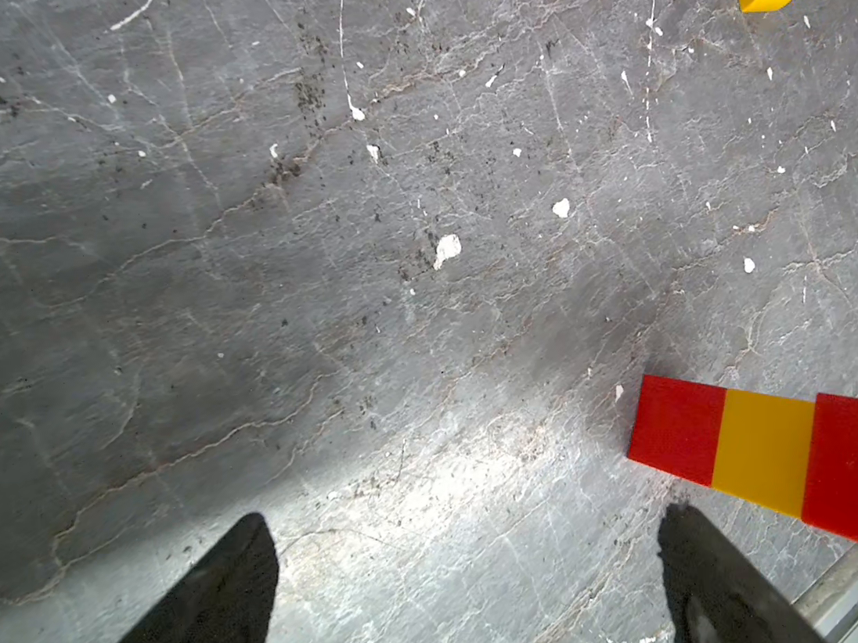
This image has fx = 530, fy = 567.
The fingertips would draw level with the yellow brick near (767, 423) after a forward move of 5.9 centimetres.
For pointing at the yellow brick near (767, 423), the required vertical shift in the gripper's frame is down.
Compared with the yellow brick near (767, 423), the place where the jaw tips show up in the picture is lower.
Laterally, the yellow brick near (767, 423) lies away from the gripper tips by 9.2 centimetres right.
